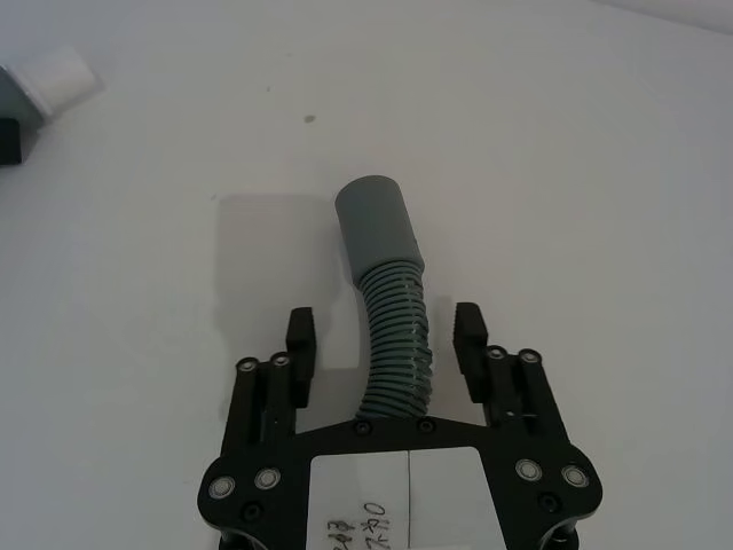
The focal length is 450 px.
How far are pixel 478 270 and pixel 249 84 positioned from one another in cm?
13.3

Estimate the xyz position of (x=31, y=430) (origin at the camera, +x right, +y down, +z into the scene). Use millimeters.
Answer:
(-106, 49, 141)

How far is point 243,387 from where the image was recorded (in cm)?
14.1

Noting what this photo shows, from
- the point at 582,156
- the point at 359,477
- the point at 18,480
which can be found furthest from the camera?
the point at 582,156

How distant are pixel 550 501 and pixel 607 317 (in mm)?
95

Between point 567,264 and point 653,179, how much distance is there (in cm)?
6.6

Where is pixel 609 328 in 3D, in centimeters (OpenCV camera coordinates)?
(9.2, 2.0, 17.1)

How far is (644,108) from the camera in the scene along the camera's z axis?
219mm

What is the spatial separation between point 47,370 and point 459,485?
0.137 meters

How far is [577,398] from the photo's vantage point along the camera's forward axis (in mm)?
159

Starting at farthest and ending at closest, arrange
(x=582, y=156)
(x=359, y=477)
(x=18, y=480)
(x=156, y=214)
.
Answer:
(x=582, y=156)
(x=156, y=214)
(x=18, y=480)
(x=359, y=477)

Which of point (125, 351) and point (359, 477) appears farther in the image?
point (125, 351)

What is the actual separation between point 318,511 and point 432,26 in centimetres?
22.6

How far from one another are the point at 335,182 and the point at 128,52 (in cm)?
11.8

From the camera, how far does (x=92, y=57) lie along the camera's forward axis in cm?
20.1

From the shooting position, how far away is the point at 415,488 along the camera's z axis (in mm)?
101

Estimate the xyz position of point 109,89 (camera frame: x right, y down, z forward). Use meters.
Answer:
(-0.114, -0.081, 0.195)

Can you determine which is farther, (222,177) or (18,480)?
(222,177)

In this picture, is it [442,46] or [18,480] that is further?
[442,46]

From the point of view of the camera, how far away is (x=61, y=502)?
13.4cm

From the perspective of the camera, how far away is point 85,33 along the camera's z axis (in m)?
0.207

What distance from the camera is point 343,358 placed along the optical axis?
0.158 meters

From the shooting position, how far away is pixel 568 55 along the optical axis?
229 mm
